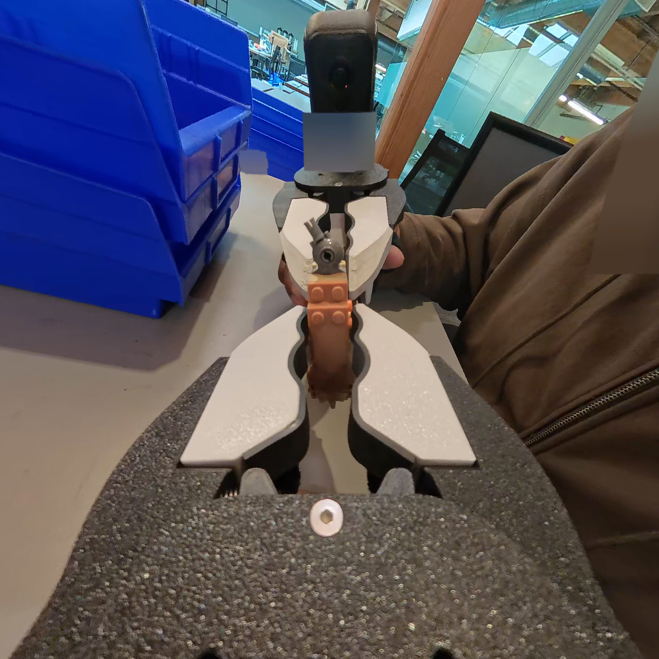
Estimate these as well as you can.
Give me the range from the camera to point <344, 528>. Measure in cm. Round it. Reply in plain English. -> The range from the camera to point <344, 528> is 5 centimetres.
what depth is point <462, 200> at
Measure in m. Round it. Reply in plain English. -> Point <462, 200> has a depth from the camera of 0.78 metres.
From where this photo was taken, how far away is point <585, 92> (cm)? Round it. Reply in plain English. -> Along the camera's viewing axis, point <585, 92> is 359 centimetres out.
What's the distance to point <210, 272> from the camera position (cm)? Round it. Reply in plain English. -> Point <210, 272> appears at a camera distance of 28 centimetres.
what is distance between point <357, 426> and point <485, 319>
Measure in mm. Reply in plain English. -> In the real scene, point <357, 426> and point <485, 319> are separated by 308 millimetres, point to point.
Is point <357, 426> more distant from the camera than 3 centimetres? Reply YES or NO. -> YES
